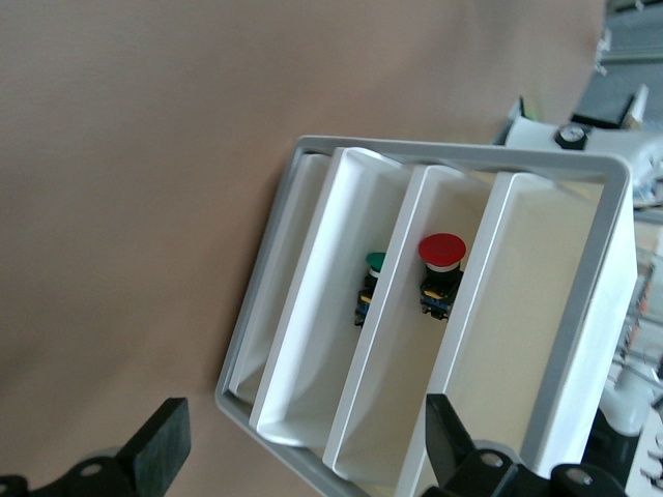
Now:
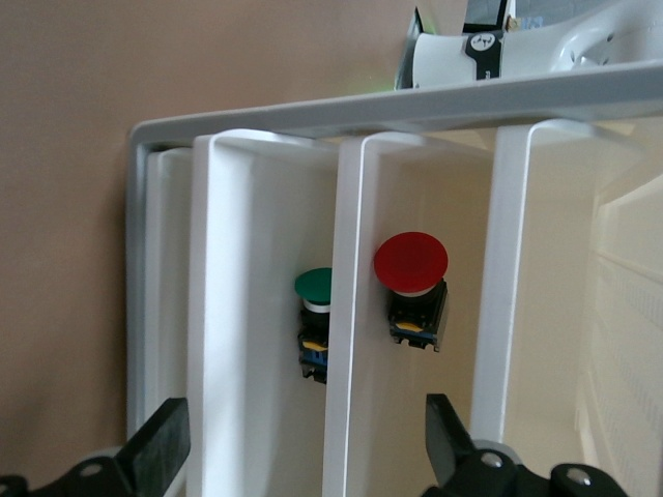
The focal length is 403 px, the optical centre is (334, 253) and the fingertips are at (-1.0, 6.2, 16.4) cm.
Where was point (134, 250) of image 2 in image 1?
[275, 213]
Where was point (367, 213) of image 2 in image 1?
[421, 212]
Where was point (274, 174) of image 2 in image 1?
[373, 181]
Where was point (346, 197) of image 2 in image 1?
[411, 198]
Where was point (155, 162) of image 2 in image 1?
[305, 159]
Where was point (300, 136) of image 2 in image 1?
[395, 160]
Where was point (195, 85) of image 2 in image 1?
[338, 120]
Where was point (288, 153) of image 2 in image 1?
[386, 169]
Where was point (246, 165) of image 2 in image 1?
[358, 171]
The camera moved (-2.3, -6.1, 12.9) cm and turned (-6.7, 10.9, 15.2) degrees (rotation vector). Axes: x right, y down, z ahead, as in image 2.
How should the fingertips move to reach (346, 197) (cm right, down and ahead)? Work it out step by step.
Same point in image 1: (411, 198)
Lens distortion: small
With the camera's turn undone = (411, 198) rotated by (6.7, -10.9, -15.2) degrees = (312, 142)
Disparity in y = 142 - 197 = -55 px
Pixels from centre = 142 - 253 = -111 px
Depth = (focal length * move down - pixels from centre * move ahead) / disparity = (403 * (-6.1) - (-111) * 12.9) / (-55) = (-2458.3 - (-1431.9)) / (-55) = -1026.4 / (-55) = 18.7 cm
Right of the camera = (x - centre x) * depth / focal length = (346 - 334) * 18.7 / 403 = 0.6 cm
Down from the camera = (y - centre y) * depth / focal length = (197 - 253) * 18.7 / 403 = -2.6 cm
Offset = (right, down, depth) - fingertips = (0.6, -2.6, 18.7) - (-1.0, 6.2, 16.4) = (1.6, -8.8, 2.3) cm
Would closing now pinch that exact spot? no
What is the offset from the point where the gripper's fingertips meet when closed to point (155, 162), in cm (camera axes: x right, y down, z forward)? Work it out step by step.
Same point in image 1: (305, 159)
Lens distortion: small
With the camera's turn undone = (305, 159) rotated by (6.7, -10.9, -15.2) degrees = (192, 126)
Disparity in x = 192 - 155 = 37 px
Pixels from centre = 192 - 334 = -142 px
Depth = (focal length * move right - pixels from centre * move ahead) / disparity = (403 * (-2.3) - (-142) * 12.9) / 37 = (-926.9 - (-1831.8)) / 37 = 904.9 / 37 = 24.5 cm
Right of the camera = (x - centre x) * depth / focal length = (155 - 334) * 24.5 / 403 = -10.9 cm
Down from the camera = (y - centre y) * depth / focal length = (162 - 253) * 24.5 / 403 = -5.5 cm
Offset = (right, down, depth) - fingertips = (-10.9, -5.5, 24.5) - (-1.0, 6.2, 16.4) = (-9.9, -11.7, 8.1) cm
Would closing now pinch that exact spot? no
